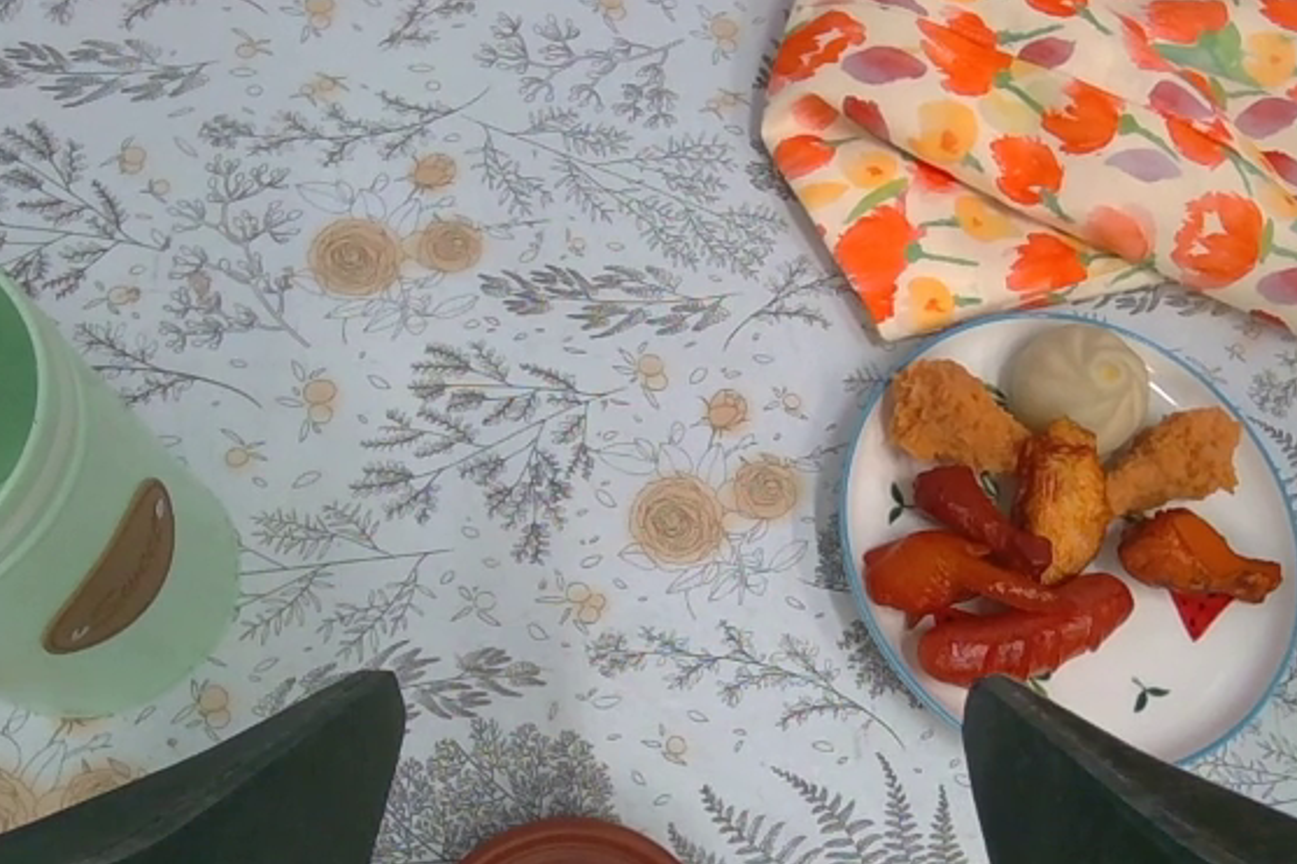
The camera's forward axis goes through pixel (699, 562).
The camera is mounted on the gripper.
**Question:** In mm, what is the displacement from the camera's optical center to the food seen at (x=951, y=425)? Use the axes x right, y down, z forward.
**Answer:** (102, -56, 405)

